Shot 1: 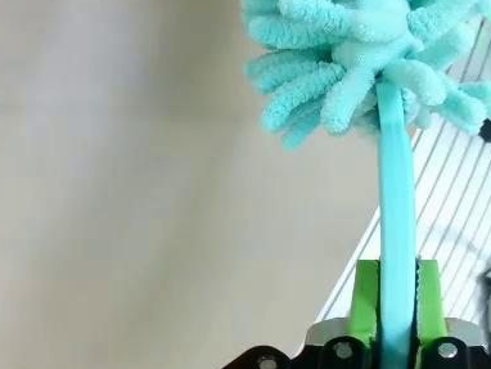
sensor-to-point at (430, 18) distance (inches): 5.4
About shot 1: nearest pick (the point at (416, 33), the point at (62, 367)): point at (416, 33)
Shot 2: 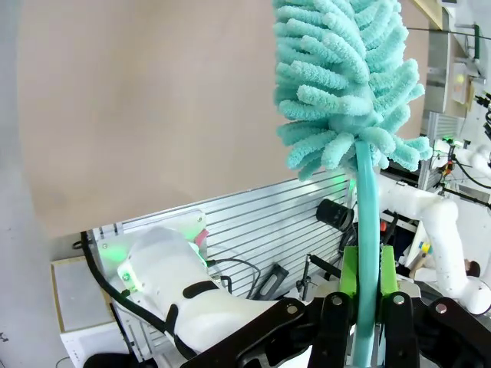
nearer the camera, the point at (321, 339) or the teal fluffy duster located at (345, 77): point at (321, 339)
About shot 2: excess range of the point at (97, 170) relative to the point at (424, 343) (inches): 11.0
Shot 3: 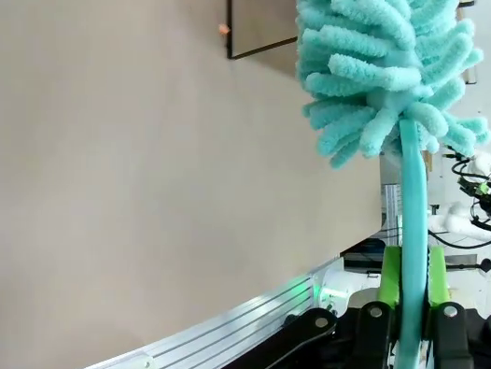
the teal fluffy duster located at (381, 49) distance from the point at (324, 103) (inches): 1.4
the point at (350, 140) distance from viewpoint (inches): 5.6
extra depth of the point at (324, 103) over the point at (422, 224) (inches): 1.3
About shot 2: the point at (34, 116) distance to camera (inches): 10.0
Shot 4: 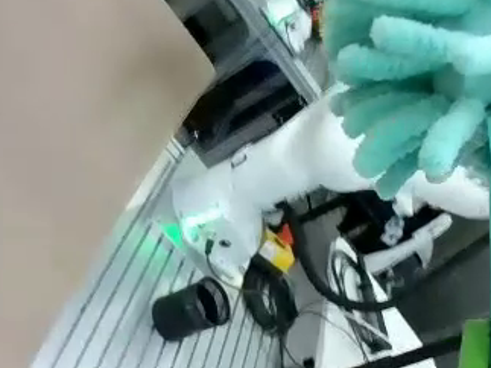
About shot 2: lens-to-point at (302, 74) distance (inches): 5.0
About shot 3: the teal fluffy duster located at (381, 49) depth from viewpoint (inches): 4.8
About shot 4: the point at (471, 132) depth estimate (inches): 5.2
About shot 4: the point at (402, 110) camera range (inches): 5.6
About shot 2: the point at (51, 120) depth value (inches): 10.9
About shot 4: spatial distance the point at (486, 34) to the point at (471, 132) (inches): 1.0
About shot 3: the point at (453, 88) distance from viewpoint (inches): 5.0
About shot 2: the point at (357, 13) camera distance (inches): 5.0
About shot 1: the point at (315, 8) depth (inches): 5.0
